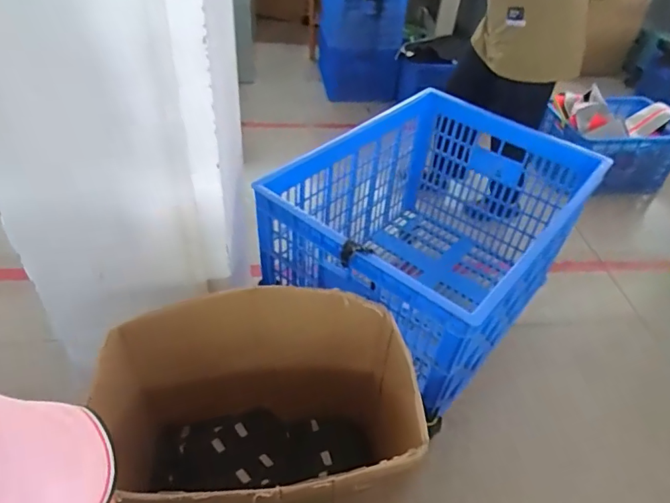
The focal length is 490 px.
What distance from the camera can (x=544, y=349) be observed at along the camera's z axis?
1.801 m

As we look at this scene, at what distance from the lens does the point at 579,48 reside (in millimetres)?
1706

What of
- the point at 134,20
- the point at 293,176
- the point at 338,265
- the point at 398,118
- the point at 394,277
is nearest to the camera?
the point at 134,20

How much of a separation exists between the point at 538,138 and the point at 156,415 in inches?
54.82

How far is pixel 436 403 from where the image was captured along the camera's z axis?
46.79 inches

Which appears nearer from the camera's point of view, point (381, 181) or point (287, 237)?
point (287, 237)

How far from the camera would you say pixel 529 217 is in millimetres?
1738

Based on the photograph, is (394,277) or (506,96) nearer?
(394,277)

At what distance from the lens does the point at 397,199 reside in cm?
196.9

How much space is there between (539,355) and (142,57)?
1.596m

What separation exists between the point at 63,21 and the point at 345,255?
2.330 ft

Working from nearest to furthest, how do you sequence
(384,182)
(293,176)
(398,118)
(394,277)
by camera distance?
(394,277)
(293,176)
(398,118)
(384,182)

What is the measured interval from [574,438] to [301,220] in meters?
1.189

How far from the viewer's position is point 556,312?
1.882 m

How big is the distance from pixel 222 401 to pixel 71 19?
2.951 feet

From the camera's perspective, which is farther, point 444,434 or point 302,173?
point 444,434

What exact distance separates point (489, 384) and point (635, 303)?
0.735 meters

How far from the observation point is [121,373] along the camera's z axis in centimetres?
105.1

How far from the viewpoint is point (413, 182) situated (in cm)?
197.9

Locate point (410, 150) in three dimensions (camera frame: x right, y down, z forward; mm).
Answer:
(283, -378, 1812)

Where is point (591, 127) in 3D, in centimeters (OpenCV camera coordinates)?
(129.9, -62.8, 246.1)

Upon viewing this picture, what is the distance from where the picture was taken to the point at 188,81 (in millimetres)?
820

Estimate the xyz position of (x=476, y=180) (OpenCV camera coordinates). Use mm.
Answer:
(532, -265, 1828)
